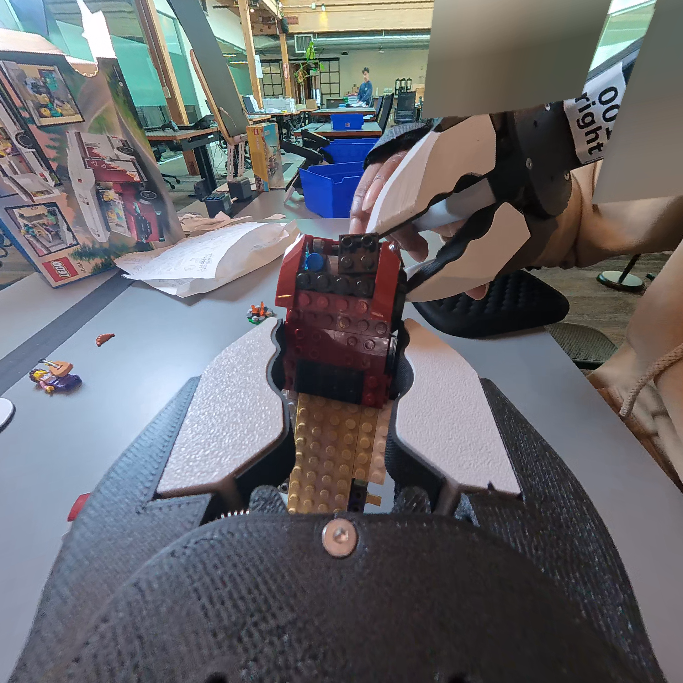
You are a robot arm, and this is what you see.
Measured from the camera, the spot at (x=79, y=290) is 43 centimetres away.
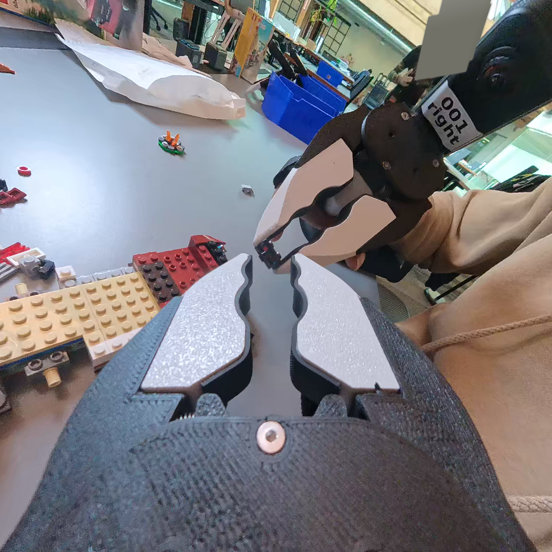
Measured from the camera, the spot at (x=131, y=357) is 7 centimetres away.
